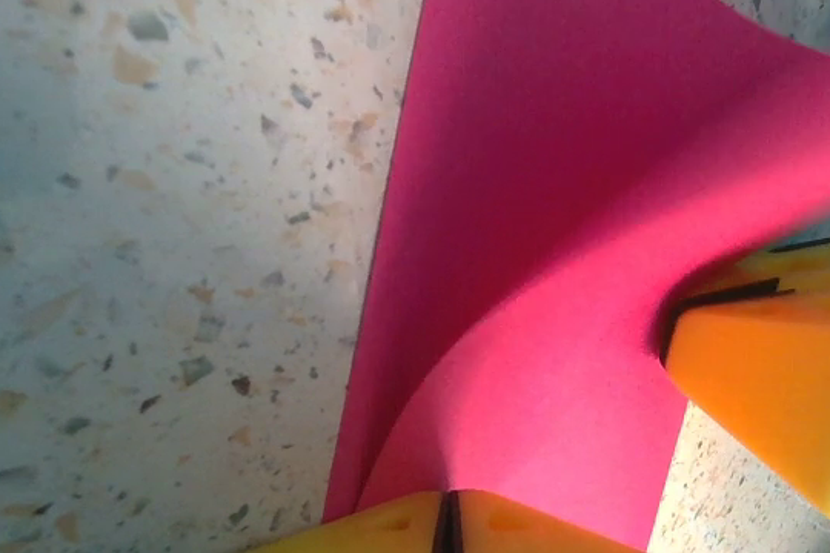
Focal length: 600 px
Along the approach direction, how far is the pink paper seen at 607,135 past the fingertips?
2.7 centimeters
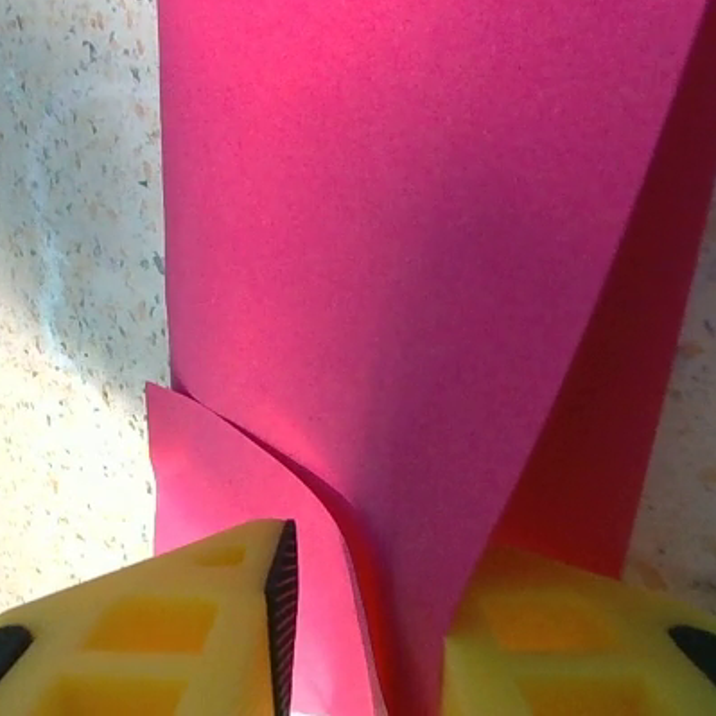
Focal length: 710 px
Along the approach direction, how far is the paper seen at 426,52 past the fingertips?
1.7 centimeters
